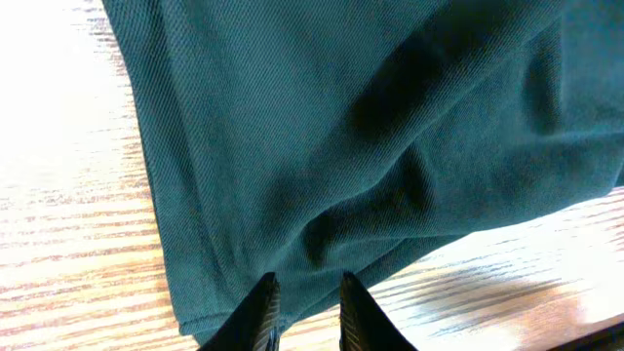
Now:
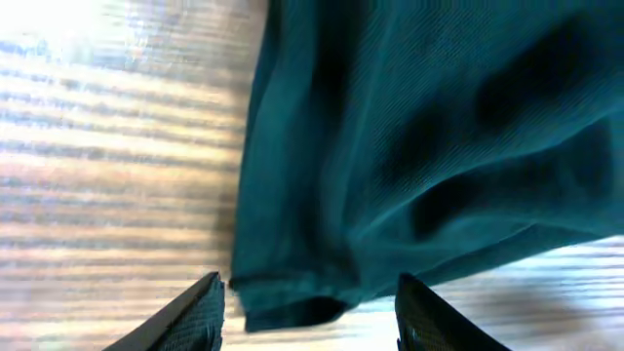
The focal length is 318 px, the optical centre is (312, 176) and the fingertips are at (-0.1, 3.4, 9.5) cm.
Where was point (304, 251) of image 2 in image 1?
[225, 294]
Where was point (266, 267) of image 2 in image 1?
[203, 314]
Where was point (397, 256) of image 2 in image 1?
[307, 283]
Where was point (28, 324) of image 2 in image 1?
out of view
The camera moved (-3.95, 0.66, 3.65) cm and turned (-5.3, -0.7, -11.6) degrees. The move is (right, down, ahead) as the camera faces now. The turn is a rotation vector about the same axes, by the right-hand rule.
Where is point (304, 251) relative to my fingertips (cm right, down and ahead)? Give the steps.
Match in image 1: (225, 294)
Lens distortion: small
Corrected for the turn = (225, 294) rotated by (5.3, 0.7, 11.6) degrees = (213, 243)
Parallax in x = 213 − 304 = -91 px
Pixels from centre = 213 − 312 = -99 px
Depth = (focal length × move right − pixels from centre × move ahead) / parallax = (318 × (-3.95) − (-99) × 3.65) / (-91) = (-1256.1 − (-361.35)) / (-91) = -894.75 / (-91) = 9.8 cm
Right of the camera = (x − centre x) × depth / focal length = (304 − 312) × 9.8 / 318 = -0.2 cm
Down from the camera = (y − centre y) × depth / focal length = (251 − 176) × 9.8 / 318 = 2.3 cm
From the fingertips = (right, down, depth) − fingertips = (-0.2, 2.3, 9.8) − (-0.1, 3.4, 9.5) = (-0.1, -1.1, 0.3) cm
Would closing now pinch that exact spot? maybe
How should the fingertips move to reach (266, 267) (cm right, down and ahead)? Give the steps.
Match in image 1: (203, 314)
Lens distortion: small
Corrected for the turn = (203, 314) rotated by (5.3, 0.7, 11.6) degrees = (189, 257)
Parallax in x = 189 − 266 = -77 px
Pixels from centre = 189 − 312 = -123 px
Depth = (focal length × move right − pixels from centre × move ahead) / parallax = (318 × (-3.95) − (-123) × 3.65) / (-77) = (-1256.1 − (-448.95)) / (-77) = -807.15 / (-77) = 10.5 cm
Right of the camera = (x − centre x) × depth / focal length = (266 − 312) × 10.5 / 318 = -1.5 cm
Down from the camera = (y − centre y) × depth / focal length = (267 − 176) × 10.5 / 318 = 3.0 cm
From the fingertips = (right, down, depth) − fingertips = (-1.5, 3.0, 10.5) − (-0.1, 3.4, 9.5) = (-1.4, -0.4, 1.0) cm
Would closing now pinch that exact spot? maybe
